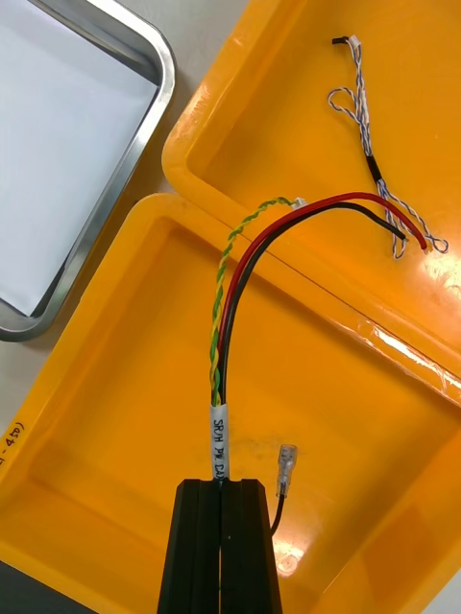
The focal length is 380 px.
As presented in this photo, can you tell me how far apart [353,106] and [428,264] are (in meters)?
0.137

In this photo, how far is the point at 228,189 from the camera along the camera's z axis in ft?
0.983

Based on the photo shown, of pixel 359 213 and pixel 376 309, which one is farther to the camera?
pixel 359 213

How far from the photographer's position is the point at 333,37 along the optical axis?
278mm

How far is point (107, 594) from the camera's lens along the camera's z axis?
11.68 inches

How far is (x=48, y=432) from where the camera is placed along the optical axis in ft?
1.086

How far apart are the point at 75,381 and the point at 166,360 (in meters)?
0.078

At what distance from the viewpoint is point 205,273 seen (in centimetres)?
31.1

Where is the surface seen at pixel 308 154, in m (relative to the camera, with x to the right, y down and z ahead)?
(0.067, -0.118, 0.293)

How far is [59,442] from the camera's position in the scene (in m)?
0.339

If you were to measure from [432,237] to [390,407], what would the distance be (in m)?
0.147

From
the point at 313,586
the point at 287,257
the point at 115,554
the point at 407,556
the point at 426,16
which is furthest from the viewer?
the point at 313,586

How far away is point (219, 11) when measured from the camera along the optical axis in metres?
0.280

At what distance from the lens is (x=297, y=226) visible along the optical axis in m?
0.302

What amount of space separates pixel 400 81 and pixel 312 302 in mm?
186

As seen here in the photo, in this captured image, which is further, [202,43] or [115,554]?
[115,554]

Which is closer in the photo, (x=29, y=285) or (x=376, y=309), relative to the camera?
(x=376, y=309)

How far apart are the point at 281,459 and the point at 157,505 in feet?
0.406

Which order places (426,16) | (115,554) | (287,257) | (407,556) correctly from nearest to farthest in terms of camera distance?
(287,257)
(426,16)
(407,556)
(115,554)

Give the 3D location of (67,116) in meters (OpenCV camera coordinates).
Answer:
(-0.120, -0.147, 0.290)

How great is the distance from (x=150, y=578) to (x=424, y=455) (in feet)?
0.872

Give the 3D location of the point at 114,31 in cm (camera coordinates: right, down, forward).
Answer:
(-7.7, -19.7, 26.7)

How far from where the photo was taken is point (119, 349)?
32.3 centimetres
